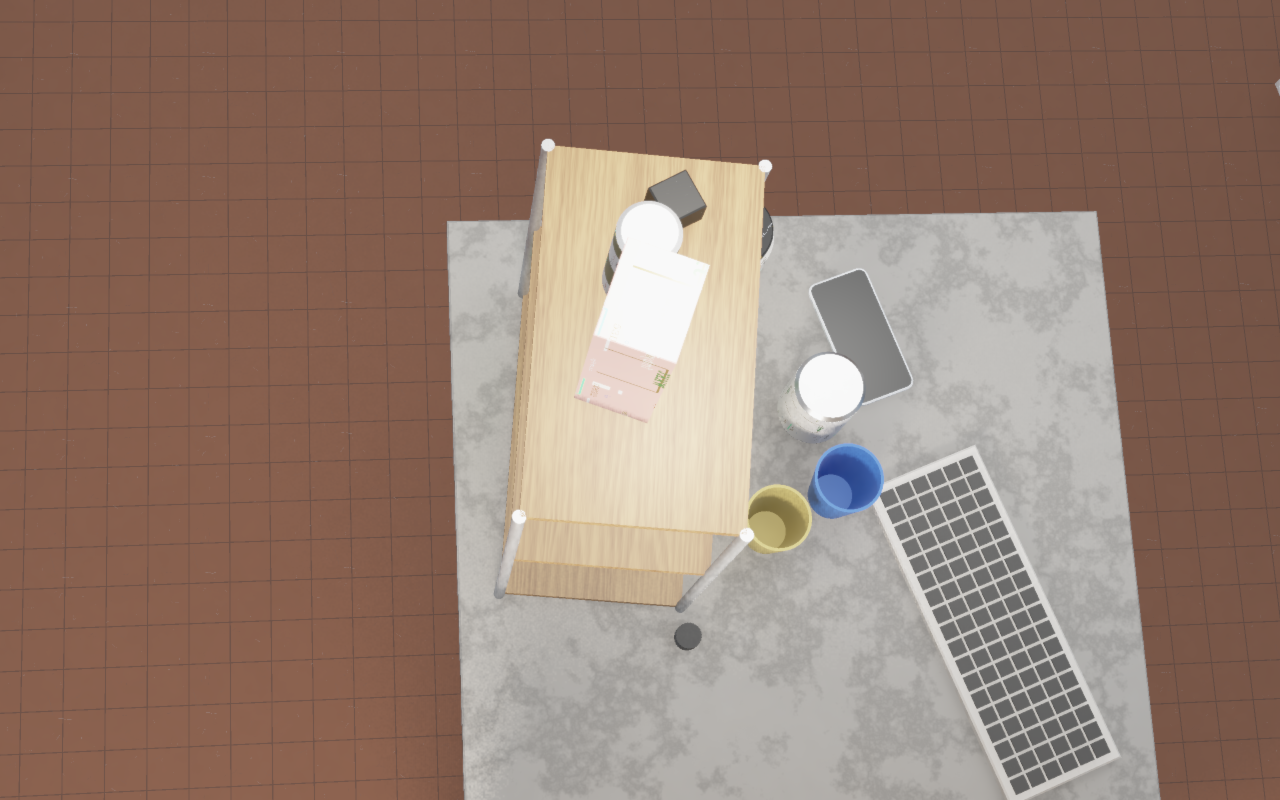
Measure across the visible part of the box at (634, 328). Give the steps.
Real span ≈ 6.3 cm
Edges: (600, 317), (681, 345)
Span in the image = √((681 − 600)² + (345 − 317)²) = 86 px
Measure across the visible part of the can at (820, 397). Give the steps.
Real span ≈ 7.1 cm
Edges: (795, 374), (847, 421)
Span in the image = √((847 − 795)² + (421 − 374)²) = 70 px
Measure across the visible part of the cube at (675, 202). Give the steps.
Real span ≈ 4.2 cm
Edges: (664, 180), (686, 225)
Span in the image = √((686 − 664)² + (225 − 180)²) = 50 px
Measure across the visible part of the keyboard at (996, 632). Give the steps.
Real span ≈ 35.6 cm
Edges: (921, 467), (1064, 782)
Span in the image = √((1064 − 921)² + (782 − 467)²) = 346 px
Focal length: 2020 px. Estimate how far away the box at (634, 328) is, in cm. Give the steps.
Distance from the camera = focal length × real span ÷ span in the image = 2020 × 6.3 ÷ 86 = 148.0 cm
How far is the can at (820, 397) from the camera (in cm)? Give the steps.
Distance from the camera = focal length × real span ÷ span in the image = 2020 × 7.1 ÷ 70 = 204.9 cm
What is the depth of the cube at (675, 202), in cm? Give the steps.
Distance from the camera = focal length × real span ÷ span in the image = 2020 × 4.2 ÷ 50 = 169.7 cm
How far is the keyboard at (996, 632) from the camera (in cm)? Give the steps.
Distance from the camera = focal length × real span ÷ span in the image = 2020 × 35.6 ÷ 346 = 207.8 cm
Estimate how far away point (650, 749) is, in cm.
205.7
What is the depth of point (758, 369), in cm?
216.4
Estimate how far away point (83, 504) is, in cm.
293.7
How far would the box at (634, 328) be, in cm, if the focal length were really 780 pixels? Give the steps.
Distance from the camera = focal length × real span ÷ span in the image = 780 × 6.3 ÷ 86 = 57.1 cm
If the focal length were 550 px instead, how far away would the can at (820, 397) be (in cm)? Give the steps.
Distance from the camera = focal length × real span ÷ span in the image = 550 × 7.1 ÷ 70 = 55.8 cm
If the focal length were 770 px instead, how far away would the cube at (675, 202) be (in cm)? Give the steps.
Distance from the camera = focal length × real span ÷ span in the image = 770 × 4.2 ÷ 50 = 64.7 cm
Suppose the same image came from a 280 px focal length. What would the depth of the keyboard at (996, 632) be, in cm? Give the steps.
Distance from the camera = focal length × real span ÷ span in the image = 280 × 35.6 ÷ 346 = 28.8 cm
